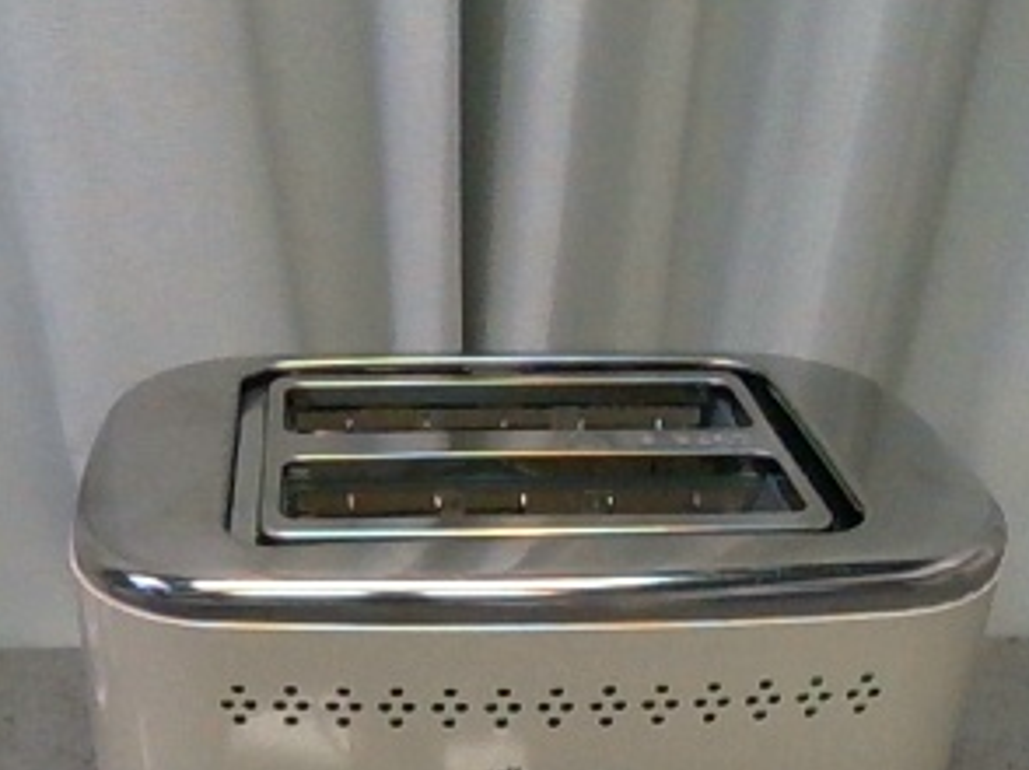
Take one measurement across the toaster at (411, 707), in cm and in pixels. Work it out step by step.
Actual span ≈ 23.2 cm
Edge pixels: (92, 707), (957, 707)
Apparent span = 957 - 92 = 865 px
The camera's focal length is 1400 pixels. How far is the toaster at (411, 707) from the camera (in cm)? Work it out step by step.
Distance = focal length × actual span / apparent span = 1400 × 23.2 / 865 = 37.5 cm
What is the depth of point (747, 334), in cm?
59.5
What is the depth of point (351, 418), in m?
0.441
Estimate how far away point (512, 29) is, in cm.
52.1
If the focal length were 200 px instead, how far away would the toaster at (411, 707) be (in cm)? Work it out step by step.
Distance = focal length × actual span / apparent span = 200 × 23.2 / 865 = 5.4 cm
